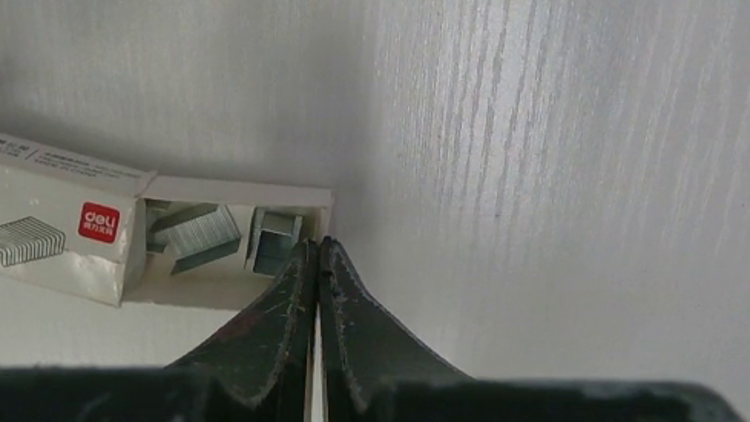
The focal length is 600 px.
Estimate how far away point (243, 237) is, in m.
0.149
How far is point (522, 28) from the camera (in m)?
0.135
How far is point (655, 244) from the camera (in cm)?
15.2
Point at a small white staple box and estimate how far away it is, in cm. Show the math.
Pixel: (29, 212)
Edge pixels: (4, 273), (38, 144)
Size in the image = √((38 − 4)² + (273 − 144)²) = 133 px
Actual size ≈ 3.2 cm
Distance from the camera = focal length × actual size ÷ size in the image = 600 × 3.2 ÷ 133 = 14.4 cm
